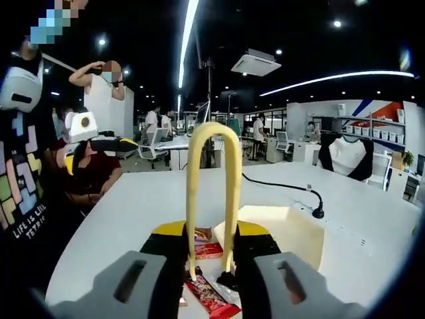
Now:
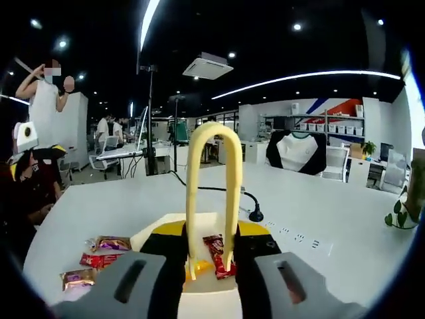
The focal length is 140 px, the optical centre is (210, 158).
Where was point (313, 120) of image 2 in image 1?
[359, 123]
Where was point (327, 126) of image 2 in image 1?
[371, 131]
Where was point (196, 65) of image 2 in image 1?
[244, 61]
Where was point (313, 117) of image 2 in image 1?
[359, 120]
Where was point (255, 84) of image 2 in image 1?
[302, 82]
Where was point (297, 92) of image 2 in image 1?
[343, 92]
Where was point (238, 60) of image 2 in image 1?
[284, 57]
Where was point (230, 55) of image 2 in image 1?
[277, 52]
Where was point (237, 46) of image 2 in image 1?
[282, 43]
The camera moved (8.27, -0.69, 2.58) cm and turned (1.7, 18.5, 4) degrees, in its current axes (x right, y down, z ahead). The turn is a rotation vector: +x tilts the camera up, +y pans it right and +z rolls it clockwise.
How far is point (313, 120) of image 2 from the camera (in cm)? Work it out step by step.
Match in image 1: (359, 123)
Lens distortion: too large to triangulate
Depth by eye ≈ 365.5 cm
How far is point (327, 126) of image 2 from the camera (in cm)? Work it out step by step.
Match in image 1: (371, 131)
Lens distortion: too large to triangulate
Depth by eye ≈ 310.8 cm
